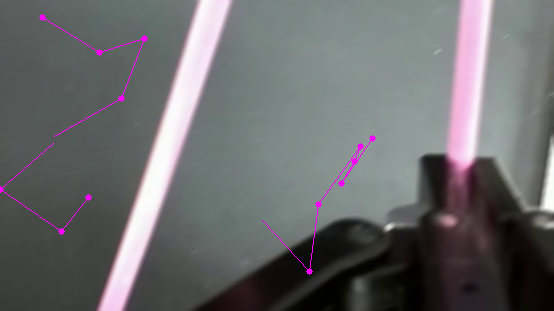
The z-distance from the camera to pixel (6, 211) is 0.336 meters.
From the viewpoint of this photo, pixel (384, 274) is 0.118 meters away.
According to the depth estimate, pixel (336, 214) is 0.382 meters from the camera.
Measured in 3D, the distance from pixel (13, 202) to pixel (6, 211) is 0.006 meters.
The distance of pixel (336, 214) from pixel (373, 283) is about 0.265 meters.
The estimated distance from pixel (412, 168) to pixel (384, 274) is 0.284 meters.
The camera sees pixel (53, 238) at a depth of 0.342 meters.
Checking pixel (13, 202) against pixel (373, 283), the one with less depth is pixel (373, 283).
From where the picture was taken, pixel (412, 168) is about 0.394 meters away.
